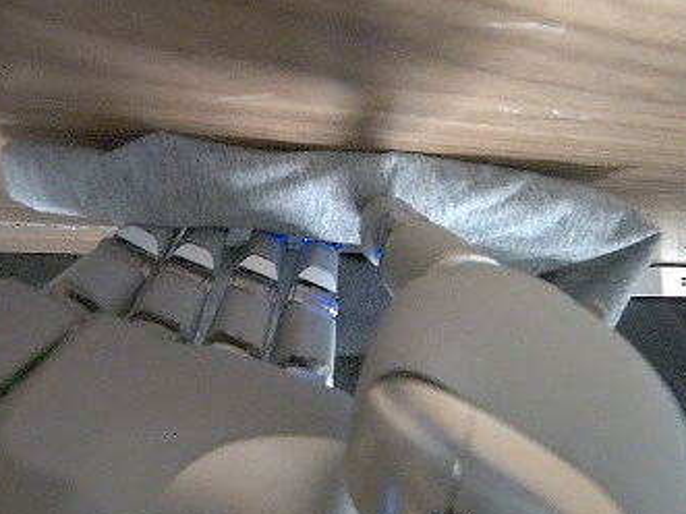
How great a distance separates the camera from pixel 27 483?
0.050 meters

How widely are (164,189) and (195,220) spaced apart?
13 mm

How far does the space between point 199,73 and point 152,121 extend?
0.029 metres

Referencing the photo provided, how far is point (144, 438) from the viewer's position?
0.058 meters

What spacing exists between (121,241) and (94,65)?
0.042 meters

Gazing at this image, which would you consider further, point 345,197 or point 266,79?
point 345,197

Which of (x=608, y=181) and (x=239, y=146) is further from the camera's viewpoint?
(x=608, y=181)

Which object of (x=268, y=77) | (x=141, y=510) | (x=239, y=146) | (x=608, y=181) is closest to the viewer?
(x=141, y=510)

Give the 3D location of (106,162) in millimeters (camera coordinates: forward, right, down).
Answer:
(113, -63, -23)

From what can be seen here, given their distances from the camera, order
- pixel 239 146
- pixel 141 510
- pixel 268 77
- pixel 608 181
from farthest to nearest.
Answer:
pixel 608 181 > pixel 239 146 > pixel 268 77 > pixel 141 510

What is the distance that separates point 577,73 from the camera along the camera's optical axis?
0.109 metres

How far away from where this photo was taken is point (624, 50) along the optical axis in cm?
10.1

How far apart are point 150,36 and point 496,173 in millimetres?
116

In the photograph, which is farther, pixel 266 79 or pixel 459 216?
pixel 459 216

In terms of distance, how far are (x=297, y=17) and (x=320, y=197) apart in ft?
0.195

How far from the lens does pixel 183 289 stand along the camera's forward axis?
10.9cm

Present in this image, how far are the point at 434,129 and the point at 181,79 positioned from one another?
0.071 meters

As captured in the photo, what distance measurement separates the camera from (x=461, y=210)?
155mm

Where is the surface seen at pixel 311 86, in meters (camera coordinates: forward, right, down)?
(0.105, -0.008, -0.037)

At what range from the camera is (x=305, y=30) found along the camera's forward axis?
0.272ft

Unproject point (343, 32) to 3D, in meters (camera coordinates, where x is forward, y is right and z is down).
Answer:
(0.085, 0.000, -0.039)

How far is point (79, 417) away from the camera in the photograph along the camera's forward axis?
5.7cm

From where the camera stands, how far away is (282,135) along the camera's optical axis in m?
0.126
